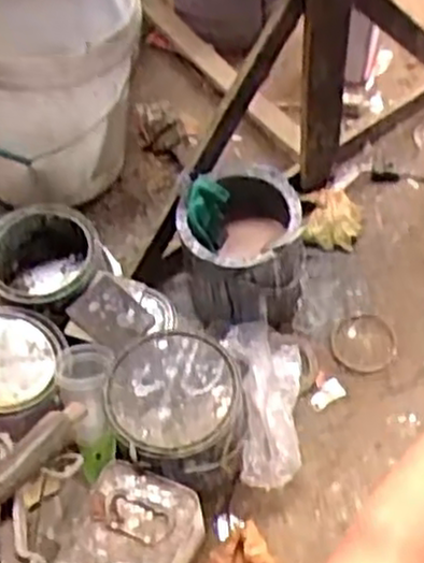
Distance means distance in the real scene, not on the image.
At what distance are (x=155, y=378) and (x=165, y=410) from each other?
4.3cm

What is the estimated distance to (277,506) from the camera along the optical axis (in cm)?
109.9

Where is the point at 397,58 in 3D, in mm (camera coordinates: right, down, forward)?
(339, -408, 1494)

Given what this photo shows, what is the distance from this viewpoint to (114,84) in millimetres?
1218

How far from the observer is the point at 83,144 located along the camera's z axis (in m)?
1.256

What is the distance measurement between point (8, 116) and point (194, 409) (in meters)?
0.504

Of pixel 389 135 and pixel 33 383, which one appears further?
pixel 389 135

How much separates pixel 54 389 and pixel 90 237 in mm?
249

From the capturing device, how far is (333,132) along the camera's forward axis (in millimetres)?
1303

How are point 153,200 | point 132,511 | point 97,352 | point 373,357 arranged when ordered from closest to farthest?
1. point 132,511
2. point 97,352
3. point 373,357
4. point 153,200

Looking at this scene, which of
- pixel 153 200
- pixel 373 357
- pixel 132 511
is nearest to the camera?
pixel 132 511

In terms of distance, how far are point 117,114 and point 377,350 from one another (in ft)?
1.758

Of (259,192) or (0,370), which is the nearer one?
(0,370)

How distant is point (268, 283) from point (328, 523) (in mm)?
332

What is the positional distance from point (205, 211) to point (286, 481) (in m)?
0.388

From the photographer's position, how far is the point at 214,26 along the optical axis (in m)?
1.559

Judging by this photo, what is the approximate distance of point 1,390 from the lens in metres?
1.016

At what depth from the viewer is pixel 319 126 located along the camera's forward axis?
126.1cm

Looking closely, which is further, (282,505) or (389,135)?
(389,135)

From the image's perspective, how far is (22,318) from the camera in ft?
3.617

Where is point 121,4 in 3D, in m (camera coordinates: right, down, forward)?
(-0.147, -0.451, 1.354)

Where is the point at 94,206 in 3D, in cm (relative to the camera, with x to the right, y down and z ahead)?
(-19.5, -12.4, 137.8)

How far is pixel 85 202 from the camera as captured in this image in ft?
4.480
